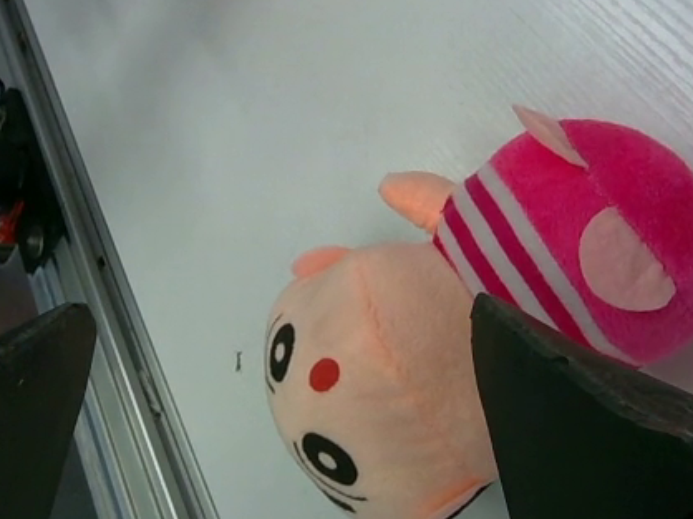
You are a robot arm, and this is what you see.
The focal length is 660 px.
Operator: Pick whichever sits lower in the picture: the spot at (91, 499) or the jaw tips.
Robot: The spot at (91, 499)
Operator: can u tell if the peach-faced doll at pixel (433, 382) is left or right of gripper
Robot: Right
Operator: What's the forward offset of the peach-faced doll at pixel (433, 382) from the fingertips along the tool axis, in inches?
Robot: 0.6 inches
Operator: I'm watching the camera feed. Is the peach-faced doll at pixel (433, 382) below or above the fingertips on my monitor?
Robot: Below
